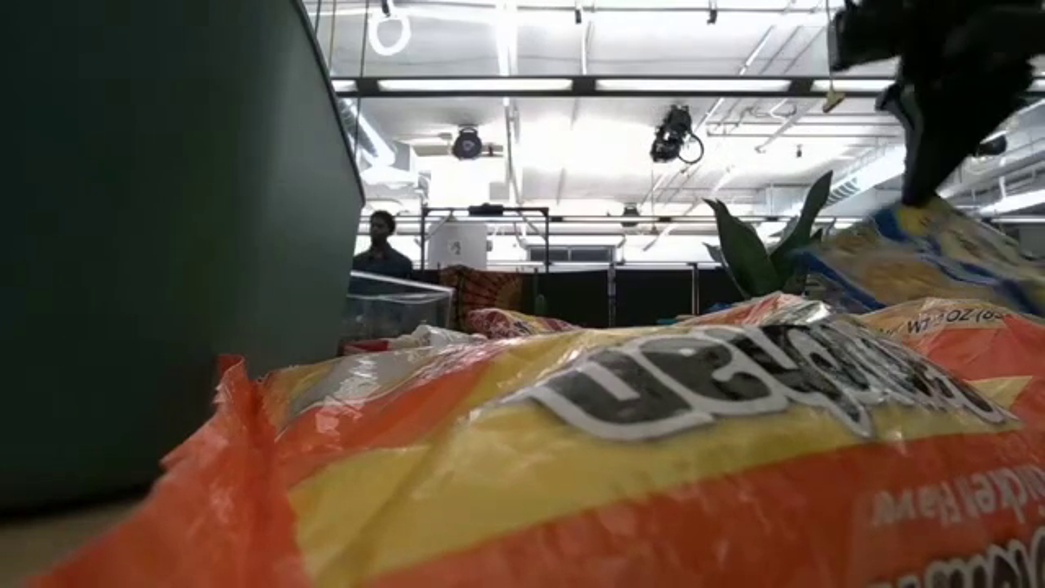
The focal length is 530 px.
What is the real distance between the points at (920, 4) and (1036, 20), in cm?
7.7
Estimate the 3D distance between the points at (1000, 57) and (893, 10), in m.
0.077
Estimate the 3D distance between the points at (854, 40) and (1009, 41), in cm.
9.4
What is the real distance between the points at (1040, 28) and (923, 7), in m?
0.077
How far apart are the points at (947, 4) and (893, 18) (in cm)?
3.4
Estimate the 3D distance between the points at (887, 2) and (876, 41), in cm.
2.6
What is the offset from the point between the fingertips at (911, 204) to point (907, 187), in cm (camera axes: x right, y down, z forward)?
-0.5, -1.2, -0.2
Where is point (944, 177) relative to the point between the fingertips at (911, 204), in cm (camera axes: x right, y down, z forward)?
0.9, -1.6, -1.7
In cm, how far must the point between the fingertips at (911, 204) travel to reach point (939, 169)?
2.8
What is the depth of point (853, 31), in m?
0.346
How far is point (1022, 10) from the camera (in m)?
0.267
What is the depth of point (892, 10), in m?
0.325
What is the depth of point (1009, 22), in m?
0.267
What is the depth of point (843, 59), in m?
0.357
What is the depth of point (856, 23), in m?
0.339
